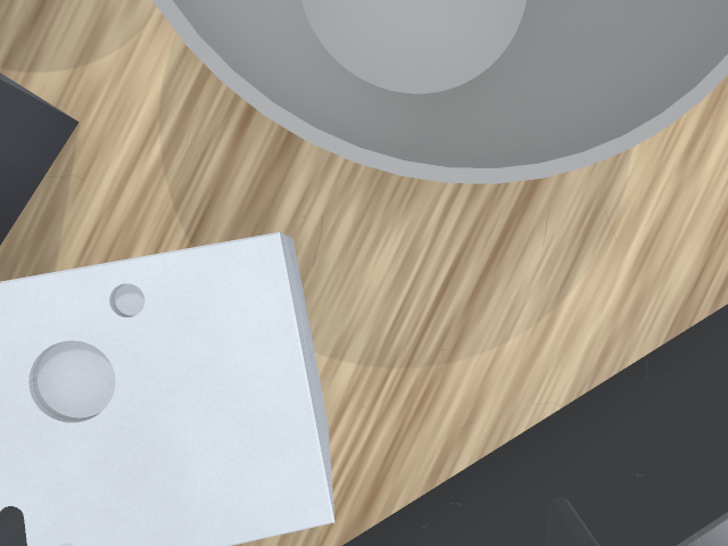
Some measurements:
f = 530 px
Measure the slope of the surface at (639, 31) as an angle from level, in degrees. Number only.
62
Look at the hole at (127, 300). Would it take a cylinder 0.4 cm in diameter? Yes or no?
yes
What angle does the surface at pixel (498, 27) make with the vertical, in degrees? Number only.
90
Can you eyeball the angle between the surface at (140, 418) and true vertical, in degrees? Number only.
90
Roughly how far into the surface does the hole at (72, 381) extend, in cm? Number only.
0.4
